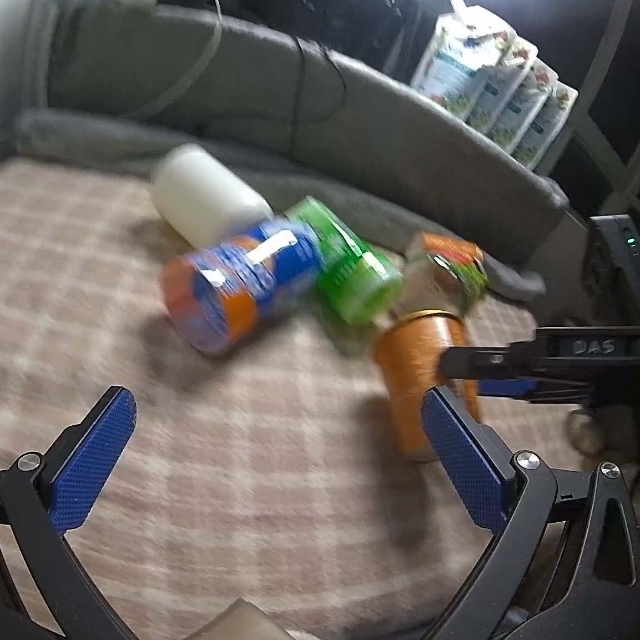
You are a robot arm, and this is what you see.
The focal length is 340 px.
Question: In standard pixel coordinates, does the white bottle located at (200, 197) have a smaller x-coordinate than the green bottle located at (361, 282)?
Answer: yes

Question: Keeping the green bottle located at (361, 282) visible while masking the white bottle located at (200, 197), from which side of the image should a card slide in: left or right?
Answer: left

